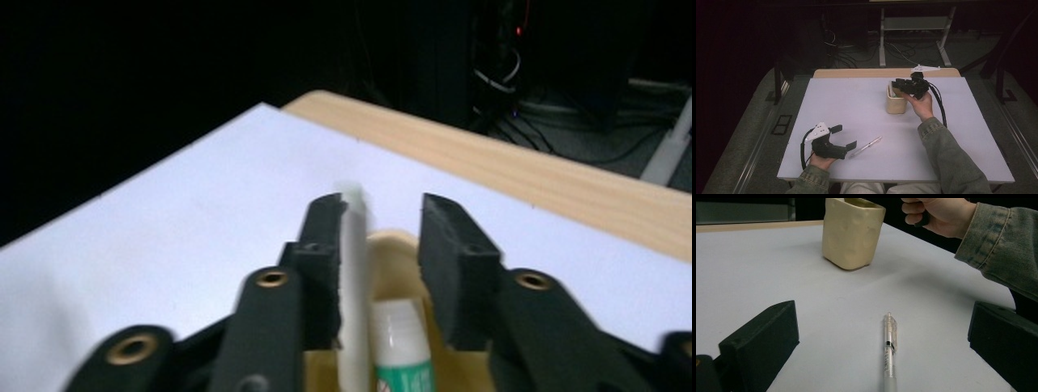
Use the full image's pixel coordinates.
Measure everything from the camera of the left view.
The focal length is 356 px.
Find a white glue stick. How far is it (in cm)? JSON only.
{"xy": [400, 343], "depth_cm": 14.6}
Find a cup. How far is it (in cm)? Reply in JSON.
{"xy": [399, 245], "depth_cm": 14.4}
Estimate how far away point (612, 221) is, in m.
0.271
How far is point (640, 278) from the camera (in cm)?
21.6
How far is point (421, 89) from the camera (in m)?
1.353
